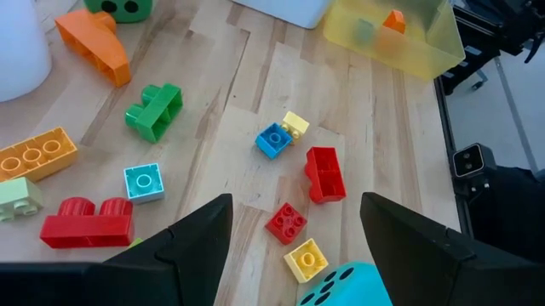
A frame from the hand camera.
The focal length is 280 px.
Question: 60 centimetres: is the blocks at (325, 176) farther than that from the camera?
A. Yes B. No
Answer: B

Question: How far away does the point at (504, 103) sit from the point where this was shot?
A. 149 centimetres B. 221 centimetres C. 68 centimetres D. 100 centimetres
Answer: B

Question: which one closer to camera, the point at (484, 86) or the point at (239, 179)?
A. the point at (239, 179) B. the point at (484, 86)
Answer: A

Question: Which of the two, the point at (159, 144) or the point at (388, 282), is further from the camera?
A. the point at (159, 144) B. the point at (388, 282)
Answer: A

